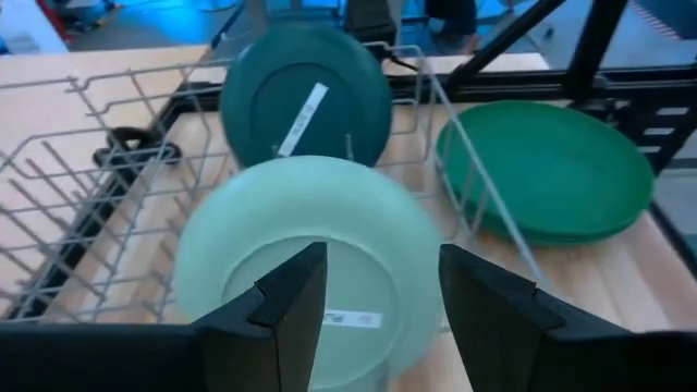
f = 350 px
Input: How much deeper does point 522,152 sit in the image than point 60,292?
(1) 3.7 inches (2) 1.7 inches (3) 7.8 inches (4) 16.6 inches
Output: (1) 3.7 inches
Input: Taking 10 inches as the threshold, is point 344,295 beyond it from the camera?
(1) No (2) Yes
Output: (1) No
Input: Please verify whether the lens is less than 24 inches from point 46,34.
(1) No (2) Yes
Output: (1) No
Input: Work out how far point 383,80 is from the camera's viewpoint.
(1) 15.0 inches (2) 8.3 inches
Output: (1) 15.0 inches
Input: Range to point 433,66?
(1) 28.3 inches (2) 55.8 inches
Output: (1) 28.3 inches
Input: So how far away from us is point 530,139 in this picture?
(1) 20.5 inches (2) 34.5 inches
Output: (1) 20.5 inches
